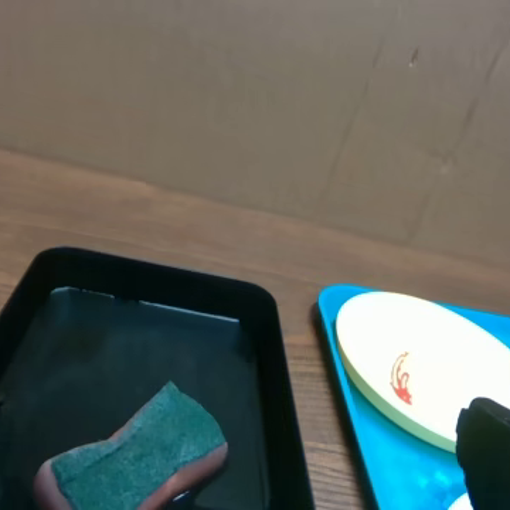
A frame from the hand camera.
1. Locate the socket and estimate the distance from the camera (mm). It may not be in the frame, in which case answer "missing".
missing
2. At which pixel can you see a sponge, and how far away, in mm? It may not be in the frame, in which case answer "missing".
(131,456), 236 mm
